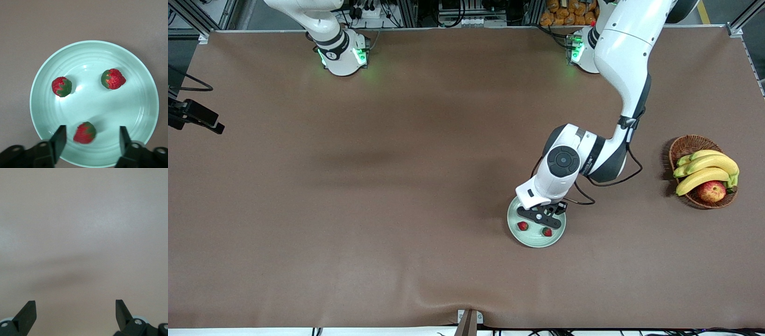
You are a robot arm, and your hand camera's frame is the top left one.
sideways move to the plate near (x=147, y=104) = 8 centimeters to the right
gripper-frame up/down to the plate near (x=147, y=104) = 3 centimeters up
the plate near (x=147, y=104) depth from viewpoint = 21 centimeters
